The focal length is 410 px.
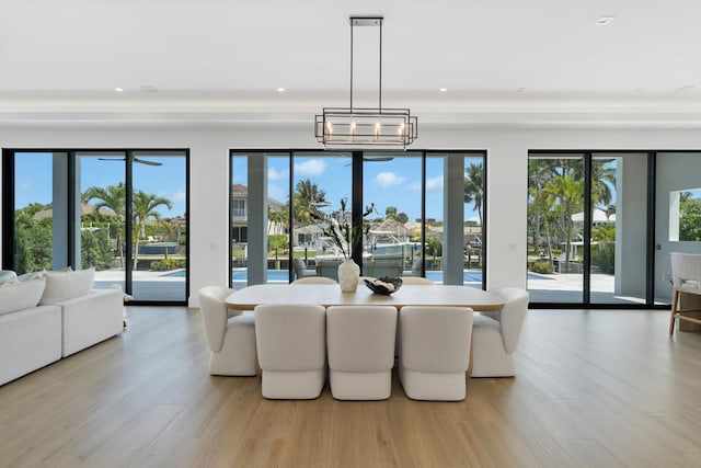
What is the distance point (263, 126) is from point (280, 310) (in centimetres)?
402

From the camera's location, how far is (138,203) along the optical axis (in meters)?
6.45

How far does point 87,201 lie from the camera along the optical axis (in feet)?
21.4

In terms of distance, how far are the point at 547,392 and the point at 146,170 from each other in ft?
20.4

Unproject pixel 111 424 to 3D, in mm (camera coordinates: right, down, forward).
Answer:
(-1481, 1179, 2512)

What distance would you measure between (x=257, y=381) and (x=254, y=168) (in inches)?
159

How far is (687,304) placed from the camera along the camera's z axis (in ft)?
16.8

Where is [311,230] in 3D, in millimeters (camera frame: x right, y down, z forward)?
(-617, -52, 6441)

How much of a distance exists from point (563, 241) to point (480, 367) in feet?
12.8

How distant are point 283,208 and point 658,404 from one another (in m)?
5.12

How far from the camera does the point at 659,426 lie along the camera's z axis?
253 cm

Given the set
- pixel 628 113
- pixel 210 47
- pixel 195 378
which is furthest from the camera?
pixel 628 113

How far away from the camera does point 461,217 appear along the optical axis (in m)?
6.57

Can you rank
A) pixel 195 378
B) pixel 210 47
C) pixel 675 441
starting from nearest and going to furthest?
pixel 675 441 → pixel 195 378 → pixel 210 47

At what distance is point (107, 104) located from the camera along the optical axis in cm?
577

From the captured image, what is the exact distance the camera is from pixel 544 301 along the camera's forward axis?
6.43 metres

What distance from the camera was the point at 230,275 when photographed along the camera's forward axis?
645 centimetres

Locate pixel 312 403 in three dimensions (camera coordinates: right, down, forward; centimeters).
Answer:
(-26, 118, 283)

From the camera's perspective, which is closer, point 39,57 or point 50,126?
point 39,57

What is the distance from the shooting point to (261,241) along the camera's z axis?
652 centimetres

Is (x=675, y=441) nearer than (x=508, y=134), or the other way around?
(x=675, y=441)

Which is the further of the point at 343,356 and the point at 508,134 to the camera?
the point at 508,134

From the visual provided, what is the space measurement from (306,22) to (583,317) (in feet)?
17.2
